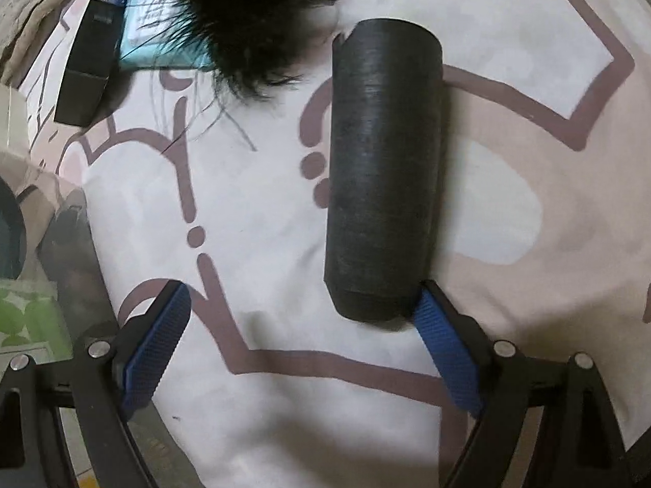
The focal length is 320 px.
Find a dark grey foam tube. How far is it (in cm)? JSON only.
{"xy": [386, 121], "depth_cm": 9.6}
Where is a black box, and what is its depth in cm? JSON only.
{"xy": [94, 51], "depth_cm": 21.9}
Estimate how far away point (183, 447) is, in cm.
14.3
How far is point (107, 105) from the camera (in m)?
0.264
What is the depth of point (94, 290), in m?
0.193
